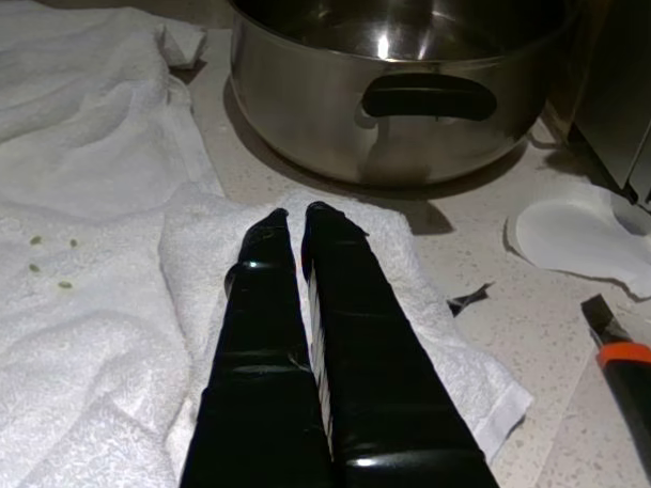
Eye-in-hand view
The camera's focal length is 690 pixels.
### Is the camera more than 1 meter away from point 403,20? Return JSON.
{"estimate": false}

